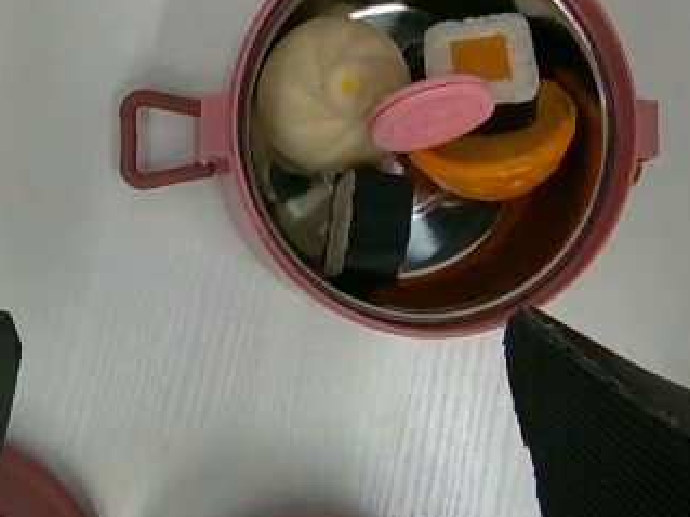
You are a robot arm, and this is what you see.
farthest of the spot at pixel 377,338 and the spot at pixel 637,461	the spot at pixel 377,338
distance the spot at pixel 204,492 to the spot at pixel 453,502	10.5 cm
distance from the spot at pixel 377,338 to the spot at pixel 314,204	6.2 cm
the spot at pixel 440,40 observed depth	32.8 cm
direct distance the spot at pixel 637,461–the spot at pixel 440,40	25.0 cm
range to the spot at pixel 314,204	34.3 cm
